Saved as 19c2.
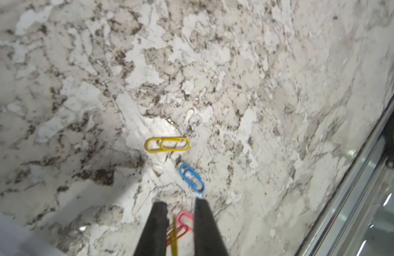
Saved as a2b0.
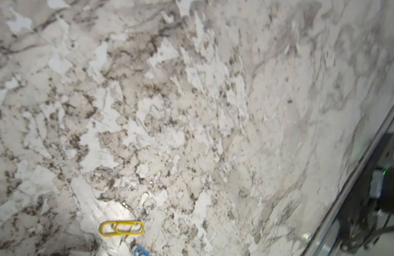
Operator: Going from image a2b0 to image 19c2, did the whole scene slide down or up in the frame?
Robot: up
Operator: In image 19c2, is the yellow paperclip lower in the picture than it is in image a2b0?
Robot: no
